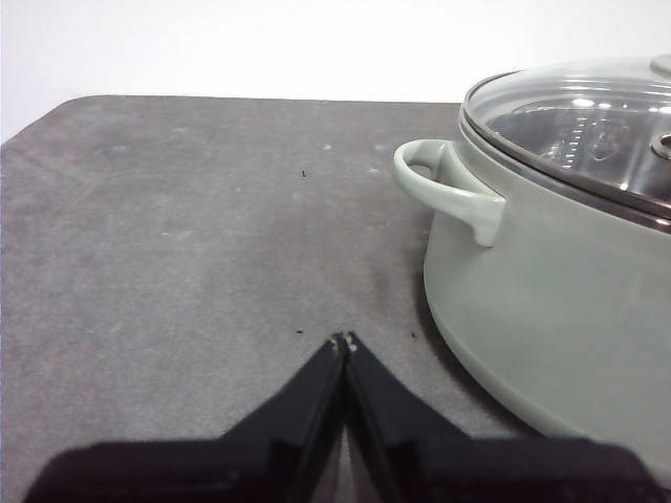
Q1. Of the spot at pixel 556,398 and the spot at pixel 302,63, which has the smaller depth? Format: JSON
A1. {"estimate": "spot at pixel 556,398"}

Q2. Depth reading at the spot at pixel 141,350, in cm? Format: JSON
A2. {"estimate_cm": 28.9}

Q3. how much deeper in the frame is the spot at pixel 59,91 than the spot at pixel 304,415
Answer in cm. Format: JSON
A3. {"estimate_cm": 63.4}

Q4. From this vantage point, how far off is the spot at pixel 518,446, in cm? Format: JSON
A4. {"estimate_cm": 5.6}

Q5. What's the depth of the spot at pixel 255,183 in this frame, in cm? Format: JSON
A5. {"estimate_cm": 48.8}

